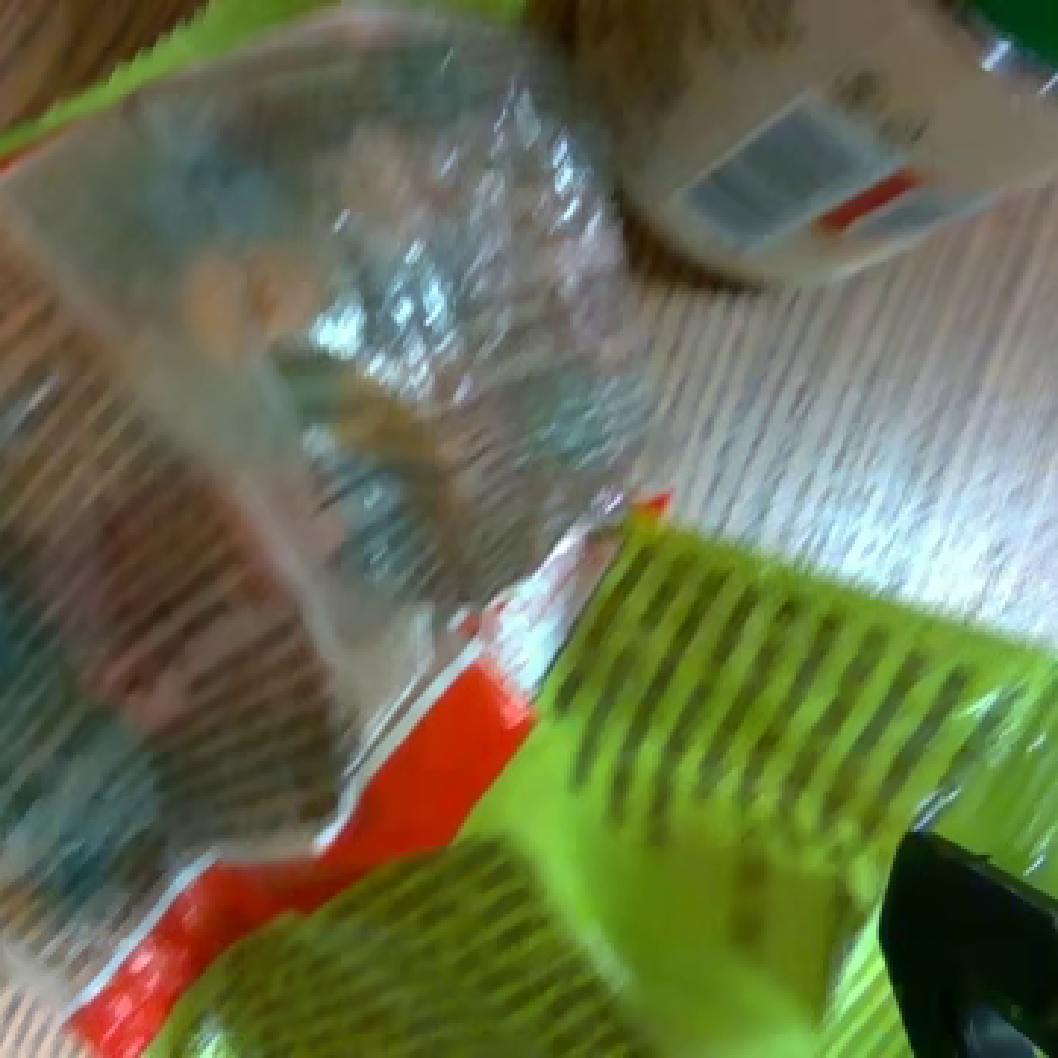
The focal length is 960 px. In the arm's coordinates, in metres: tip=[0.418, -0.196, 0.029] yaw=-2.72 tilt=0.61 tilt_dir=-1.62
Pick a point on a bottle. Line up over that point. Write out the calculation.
Bottle: at (830, 119)
Where the gripper would land: (341, 808)
Gap right in the picture ~ 0.048 m
Gap up in the picture ~ 0.085 m
Picture right, in the arm's axes = (cos(yaw), sin(yaw)) = (cos(-2.72), sin(-2.72)) = (-0.912, -0.409)
Picture up, in the arm's axes = (-sin(yaw), cos(yaw)) = (0.409, -0.912)
Move = gap right * picture right + gap up * picture up = 0.048 * (-0.912, -0.409) + 0.085 * (0.409, -0.912) = (-0.009, -0.097) m
Goal = tip + move = (0.418, -0.196) + (-0.009, -0.097) = (0.409, -0.293) m
Distance to move = sqrt((-0.009)**2 + (-0.097)**2) = 0.097 m
Lined up before moving (within 0.02 m)? 0.097 >= 0.02, so no
